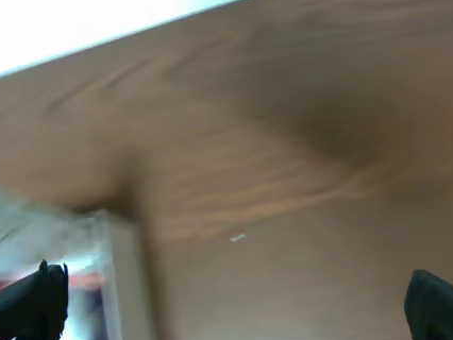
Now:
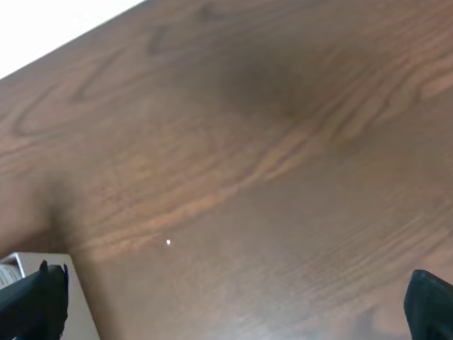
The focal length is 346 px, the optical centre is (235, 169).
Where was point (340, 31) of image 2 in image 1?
[449, 61]
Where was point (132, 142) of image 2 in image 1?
[215, 131]
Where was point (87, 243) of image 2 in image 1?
[155, 220]
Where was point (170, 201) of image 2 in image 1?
[244, 197]
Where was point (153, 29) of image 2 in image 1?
[253, 24]
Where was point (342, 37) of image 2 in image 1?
[450, 68]
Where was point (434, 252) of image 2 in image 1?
out of view
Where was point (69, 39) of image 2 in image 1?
[168, 20]
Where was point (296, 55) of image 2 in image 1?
[397, 77]
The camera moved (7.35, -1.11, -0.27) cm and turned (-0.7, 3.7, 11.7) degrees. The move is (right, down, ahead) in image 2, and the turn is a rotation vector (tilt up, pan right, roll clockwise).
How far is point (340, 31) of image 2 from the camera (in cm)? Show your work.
In image 1: (449, 61)
Lens distortion: small
With the camera's turn undone = (449, 61) rotated by (0.7, -3.7, -11.7) degrees = (395, 22)
Disparity in x = 395 - 340 = 55 px
Pixels from centre = 395 - 235 = 160 px
Depth = (focal length * move right - pixels from centre * move ahead) / disparity = (346 * 7.35 - 160 * (-0.27)) / 55 = (2543.1 - (-43.2)) / 55 = 2586.3 / 55 = 47.0 cm
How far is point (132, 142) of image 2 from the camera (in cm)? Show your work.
In image 1: (215, 131)
Lens distortion: small
With the camera's turn undone = (215, 131) rotated by (0.7, -3.7, -11.7) degrees = (185, 134)
Disparity in x = 185 - 132 = 53 px
Pixels from centre = 185 - 235 = -50 px
Depth = (focal length * move right - pixels from centre * move ahead) / disparity = (346 * 7.35 - (-50) * (-0.27)) / 53 = (2543.1 - 13.5) / 53 = 2529.6 / 53 = 47.7 cm
